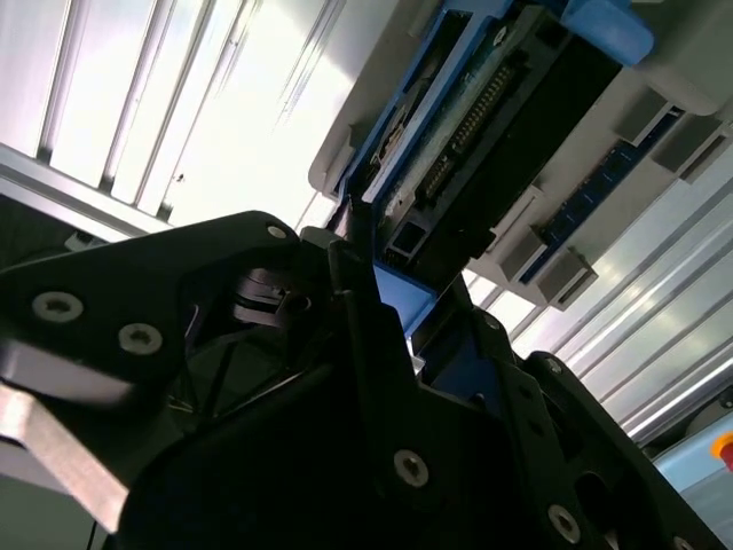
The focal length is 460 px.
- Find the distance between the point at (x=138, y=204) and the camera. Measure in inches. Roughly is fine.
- 12 inches, roughly.
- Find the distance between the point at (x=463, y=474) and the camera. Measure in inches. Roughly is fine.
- 3 inches, roughly.
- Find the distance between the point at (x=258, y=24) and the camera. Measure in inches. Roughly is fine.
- 10 inches, roughly.
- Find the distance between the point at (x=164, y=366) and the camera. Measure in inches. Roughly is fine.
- 3 inches, roughly.
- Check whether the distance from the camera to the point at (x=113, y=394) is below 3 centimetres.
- no
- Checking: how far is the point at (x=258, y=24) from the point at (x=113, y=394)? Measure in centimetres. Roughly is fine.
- The distance is about 24 centimetres.
